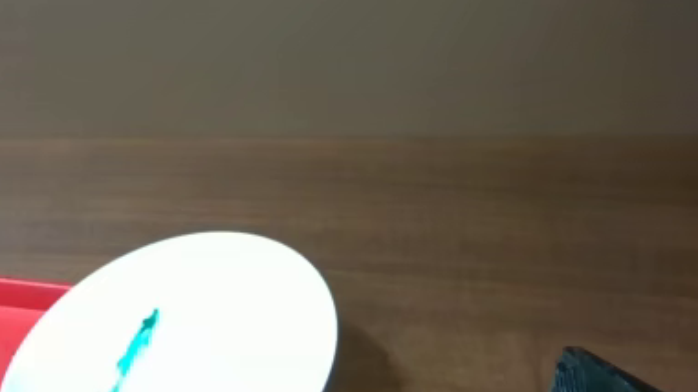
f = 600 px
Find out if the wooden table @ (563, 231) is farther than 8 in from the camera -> yes
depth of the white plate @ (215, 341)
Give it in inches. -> The camera is 13.3 in from the white plate @ (215, 341).
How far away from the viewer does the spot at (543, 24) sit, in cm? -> Looks like 56.9 cm.
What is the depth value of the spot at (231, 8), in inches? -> 22.6 in, roughly.
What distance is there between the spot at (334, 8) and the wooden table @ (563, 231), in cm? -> It's about 28.7 cm.
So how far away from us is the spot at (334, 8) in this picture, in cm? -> That's 57.0 cm.
